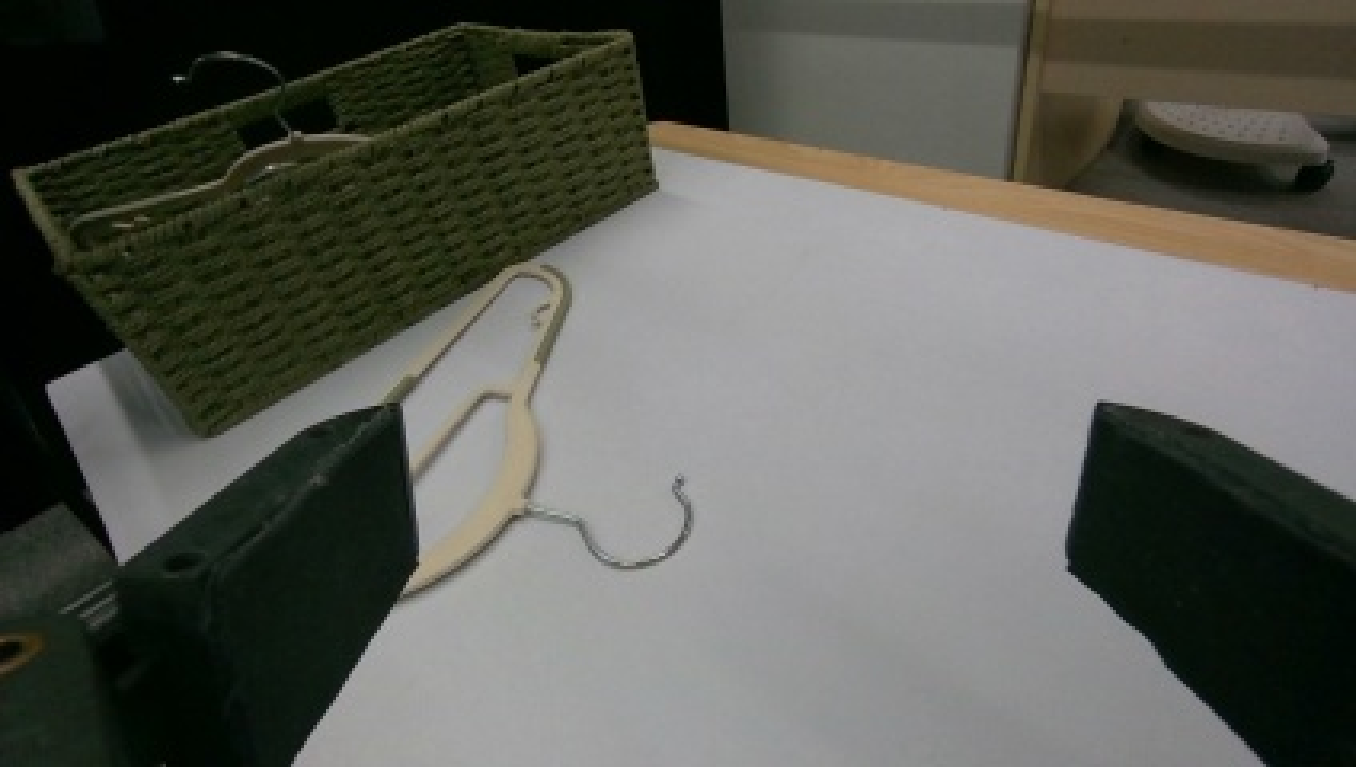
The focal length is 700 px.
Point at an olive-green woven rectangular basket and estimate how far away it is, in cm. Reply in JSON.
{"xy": [343, 225], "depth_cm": 41.6}
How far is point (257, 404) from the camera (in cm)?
41.8
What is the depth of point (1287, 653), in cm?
6.6
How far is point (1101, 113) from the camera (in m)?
1.675
